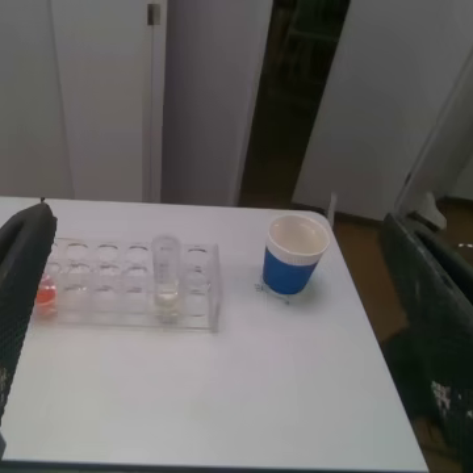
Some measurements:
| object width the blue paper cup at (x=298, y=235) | 64 mm |
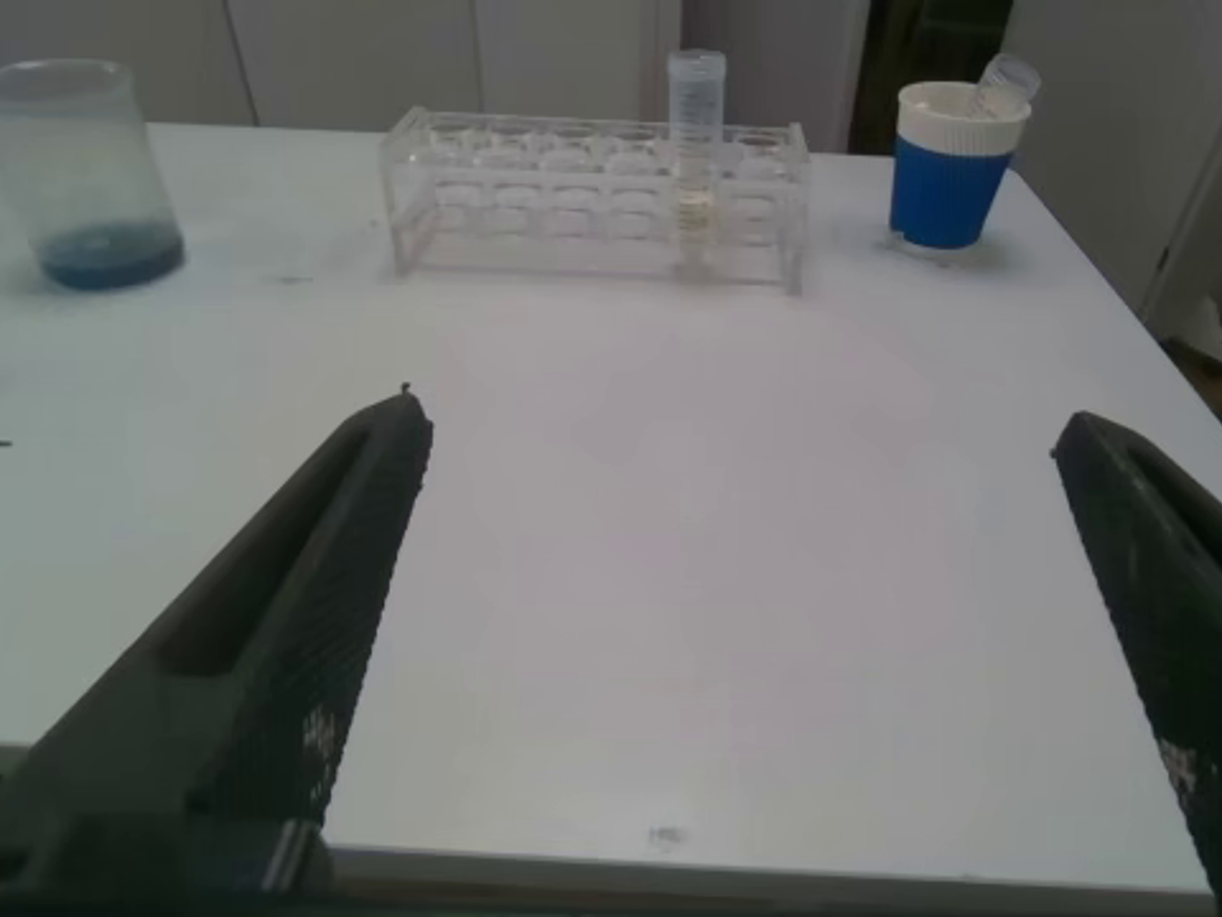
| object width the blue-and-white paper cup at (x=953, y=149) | 62 mm |
